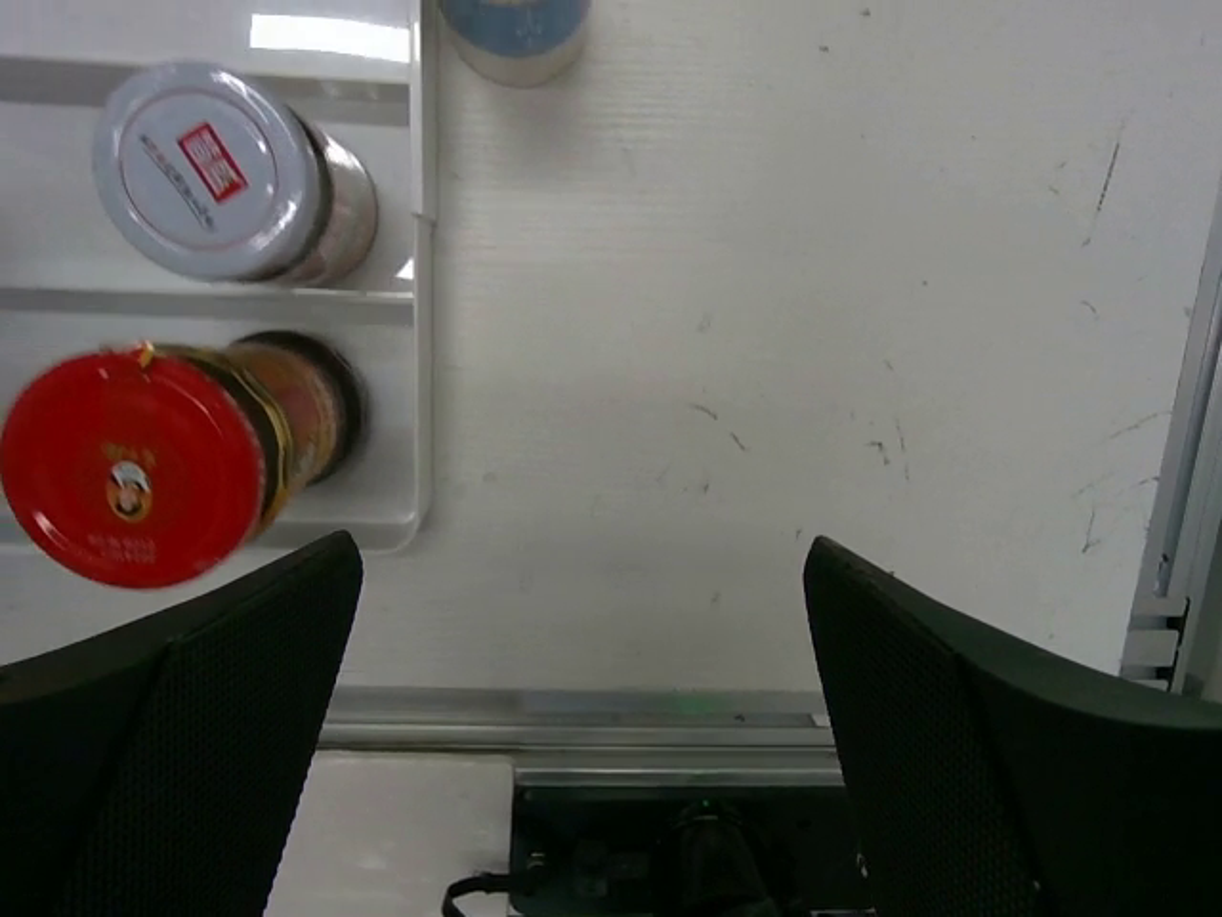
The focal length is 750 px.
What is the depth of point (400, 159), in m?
0.307
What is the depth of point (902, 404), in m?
0.350
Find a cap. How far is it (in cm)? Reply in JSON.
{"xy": [205, 163], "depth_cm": 21.6}
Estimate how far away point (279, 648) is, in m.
0.115
